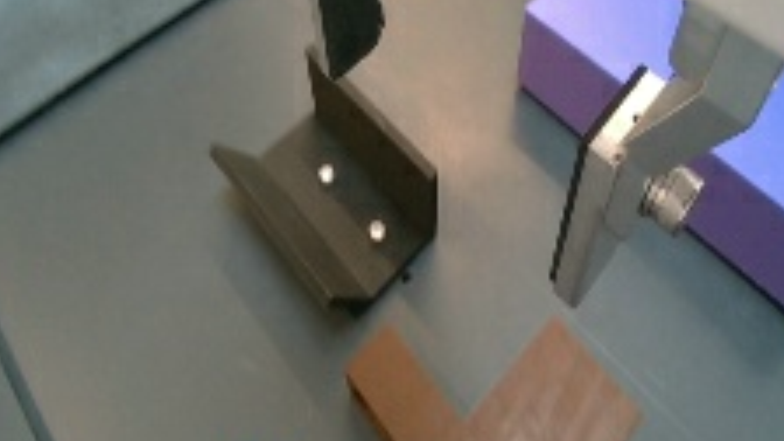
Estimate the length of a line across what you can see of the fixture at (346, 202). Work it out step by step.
Real span ≈ 11.9 cm
Edge pixels: (285, 137), (407, 268)
Span in pixels = √((407 − 285)² + (268 − 137)²) = 179 px
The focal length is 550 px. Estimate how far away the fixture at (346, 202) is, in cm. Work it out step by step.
Distance from the camera = focal length × real span ÷ span in pixels = 550 × 11.9 ÷ 179 = 36.6 cm
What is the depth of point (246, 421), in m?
0.306
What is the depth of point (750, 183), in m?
0.309
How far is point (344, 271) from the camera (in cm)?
33.5
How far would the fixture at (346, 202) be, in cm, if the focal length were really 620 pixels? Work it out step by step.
Distance from the camera = focal length × real span ÷ span in pixels = 620 × 11.9 ÷ 179 = 41.2 cm
